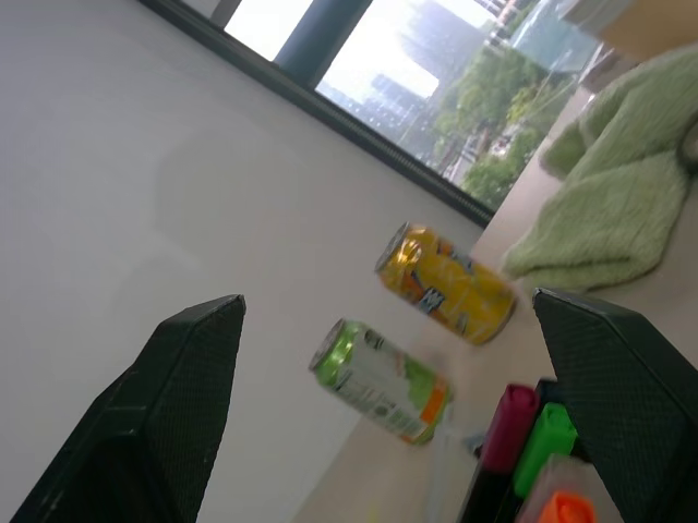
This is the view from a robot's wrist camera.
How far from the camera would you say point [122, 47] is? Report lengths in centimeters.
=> About 59.3 cm.
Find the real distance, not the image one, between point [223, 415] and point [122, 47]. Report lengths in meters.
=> About 0.672 m.
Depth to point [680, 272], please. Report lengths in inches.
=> About 8.3 in.
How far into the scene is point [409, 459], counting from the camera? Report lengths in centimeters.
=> About 34.1 cm.
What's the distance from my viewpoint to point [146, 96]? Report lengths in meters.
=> About 0.602 m.
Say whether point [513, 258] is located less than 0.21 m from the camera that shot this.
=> No.
